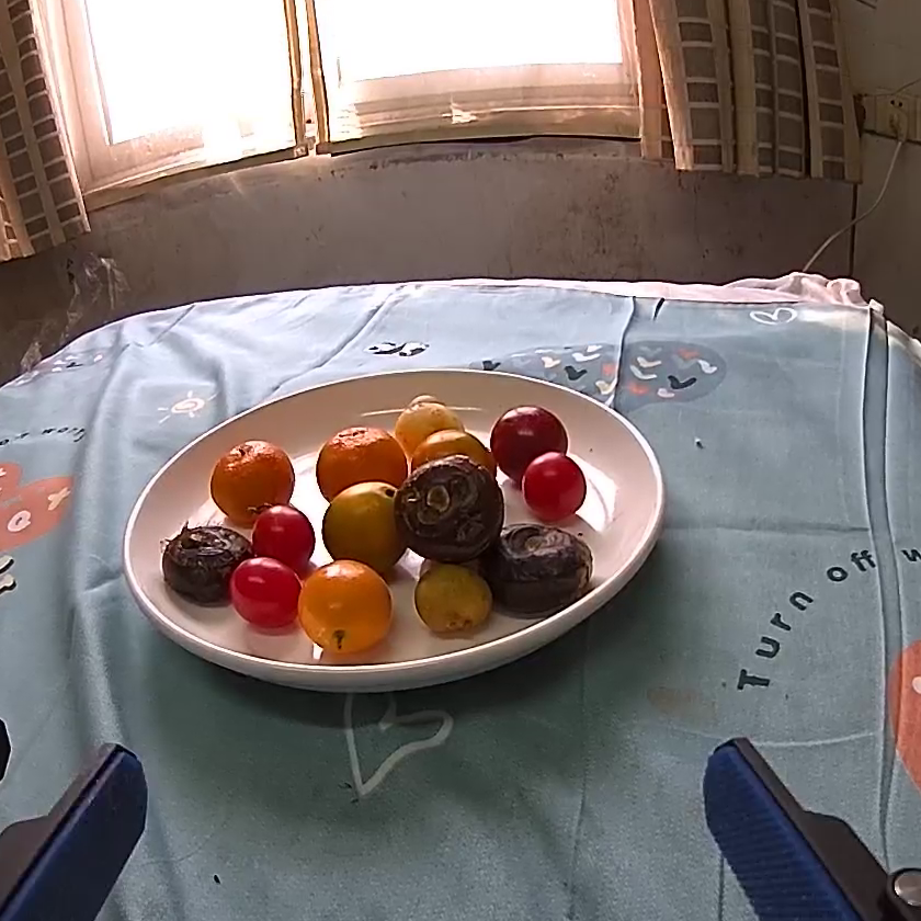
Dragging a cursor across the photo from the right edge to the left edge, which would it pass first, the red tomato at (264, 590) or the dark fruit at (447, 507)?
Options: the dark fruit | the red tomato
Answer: the dark fruit
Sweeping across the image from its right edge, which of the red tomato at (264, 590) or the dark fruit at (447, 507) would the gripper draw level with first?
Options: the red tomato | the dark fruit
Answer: the dark fruit
